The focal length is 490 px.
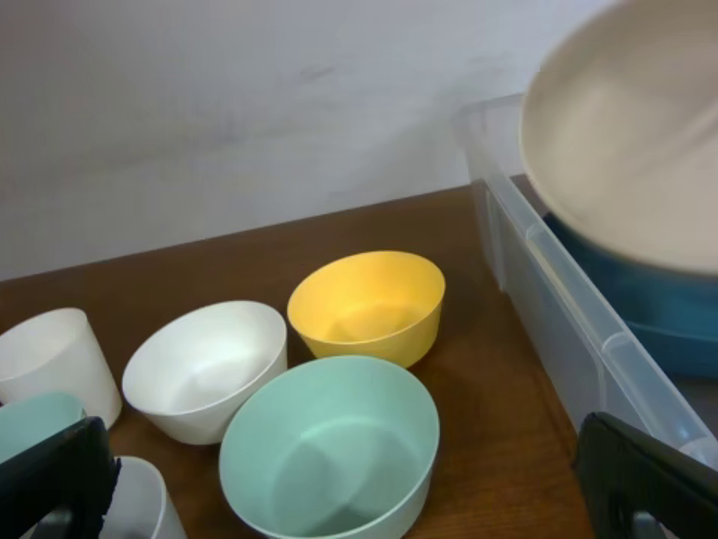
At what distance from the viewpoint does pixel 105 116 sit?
0.57 m

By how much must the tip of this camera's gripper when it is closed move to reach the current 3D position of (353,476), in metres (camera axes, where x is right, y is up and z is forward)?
(0.000, -0.087, 0.187)

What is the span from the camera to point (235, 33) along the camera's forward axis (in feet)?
1.74

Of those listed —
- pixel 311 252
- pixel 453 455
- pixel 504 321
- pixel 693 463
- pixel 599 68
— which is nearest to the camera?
pixel 693 463

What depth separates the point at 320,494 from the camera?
276 millimetres

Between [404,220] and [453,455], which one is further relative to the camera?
[404,220]

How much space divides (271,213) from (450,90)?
10.53 inches

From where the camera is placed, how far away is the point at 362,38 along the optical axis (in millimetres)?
534

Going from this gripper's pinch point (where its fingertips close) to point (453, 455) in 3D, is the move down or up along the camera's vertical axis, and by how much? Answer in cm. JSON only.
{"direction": "down", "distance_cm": 7.6}

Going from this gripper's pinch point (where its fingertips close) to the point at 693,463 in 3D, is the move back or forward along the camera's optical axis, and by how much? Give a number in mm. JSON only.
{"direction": "back", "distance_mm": 23}

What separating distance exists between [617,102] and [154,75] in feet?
1.56

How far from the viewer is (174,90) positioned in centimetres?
55.7

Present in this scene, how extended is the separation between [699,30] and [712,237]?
12.9 cm

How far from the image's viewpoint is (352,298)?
1.387 ft

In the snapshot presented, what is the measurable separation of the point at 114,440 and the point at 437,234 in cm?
35.4

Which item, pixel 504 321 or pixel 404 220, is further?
pixel 404 220

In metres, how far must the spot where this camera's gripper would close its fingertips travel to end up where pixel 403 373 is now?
0.19

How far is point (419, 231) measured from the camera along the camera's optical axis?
53.8 centimetres

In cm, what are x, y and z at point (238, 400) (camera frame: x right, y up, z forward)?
(-7.4, -8.1, 29.7)

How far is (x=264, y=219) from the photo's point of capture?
637 millimetres

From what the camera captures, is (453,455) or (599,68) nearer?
(453,455)

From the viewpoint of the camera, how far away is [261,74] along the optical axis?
550 millimetres

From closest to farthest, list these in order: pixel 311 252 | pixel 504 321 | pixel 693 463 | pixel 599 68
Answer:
pixel 693 463 → pixel 599 68 → pixel 504 321 → pixel 311 252

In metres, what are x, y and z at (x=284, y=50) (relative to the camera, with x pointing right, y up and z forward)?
(-0.083, 0.244, 0.538)

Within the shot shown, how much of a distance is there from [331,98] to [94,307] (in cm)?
36.3

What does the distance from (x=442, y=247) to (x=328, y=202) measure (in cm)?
19.0

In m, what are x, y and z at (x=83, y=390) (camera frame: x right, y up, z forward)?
(-0.193, -0.084, 0.333)
